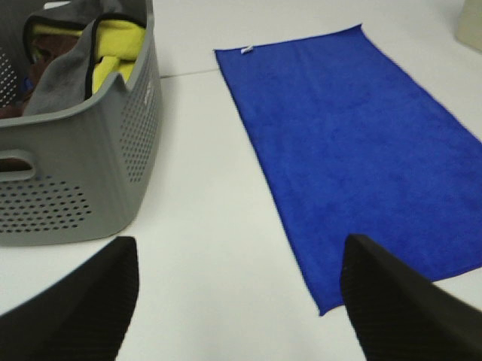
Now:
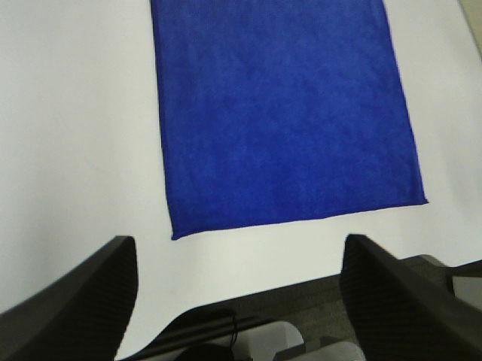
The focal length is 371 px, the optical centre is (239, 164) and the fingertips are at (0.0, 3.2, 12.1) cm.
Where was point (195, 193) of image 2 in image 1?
[327, 276]
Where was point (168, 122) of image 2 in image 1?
[291, 231]
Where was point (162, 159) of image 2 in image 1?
[295, 259]
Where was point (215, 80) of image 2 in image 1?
[317, 196]
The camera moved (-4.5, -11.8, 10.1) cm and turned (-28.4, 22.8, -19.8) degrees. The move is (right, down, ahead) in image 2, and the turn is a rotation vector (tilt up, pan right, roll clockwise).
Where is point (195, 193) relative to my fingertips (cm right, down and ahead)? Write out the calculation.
Match in image 1: (327, 276)
Lens distortion: small
Corrected for the turn = (327, 276) rotated by (28.4, -22.8, 19.8) degrees = (167, 86)
Disparity in y = 86 − 193 = -107 px
Pixels from centre = 86 − 164 = -78 px
Depth = (focal length × move down − pixels from centre × move ahead) / disparity = (371 × (-11.8) − (-78) × 10.1) / (-107) = (-4377.8 − (-787.8)) / (-107) = -3590 / (-107) = 33.6 cm
Right of the camera = (x − centre x) × depth / focal length = (195 − 239) × 33.6 / 371 = -4.0 cm
Down from the camera = (y − centre y) × depth / focal length = (193 − 164) × 33.6 / 371 = 2.6 cm
Offset = (right, down, depth) − fingertips = (-4.0, 2.6, 33.6) − (0.0, 3.2, 12.1) = (-4.0, -0.6, 21.5) cm
If I closed now, would that point be between the fingertips? no
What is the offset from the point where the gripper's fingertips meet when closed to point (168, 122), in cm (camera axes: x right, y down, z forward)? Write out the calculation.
Match in image 1: (291, 231)
Lens distortion: small
Corrected for the turn = (291, 231) rotated by (28.4, -22.8, 19.8) degrees = (146, 30)
Disparity in y = 30 − 122 = -92 px
Pixels from centre = 30 − 164 = -134 px
Depth = (focal length × move down − pixels from centre × move ahead) / disparity = (371 × (-11.8) − (-134) × 10.1) / (-92) = (-4377.8 − (-1353.4)) / (-92) = -3024.4 / (-92) = 32.9 cm
Right of the camera = (x − centre x) × depth / focal length = (168 − 239) × 32.9 / 371 = -6.3 cm
Down from the camera = (y − centre y) × depth / focal length = (122 − 164) × 32.9 / 371 = -3.7 cm
Offset = (right, down, depth) − fingertips = (-6.3, -3.7, 32.9) − (0.0, 3.2, 12.1) = (-6.3, -6.9, 20.8) cm
If I closed now, would that point be between the fingertips? no
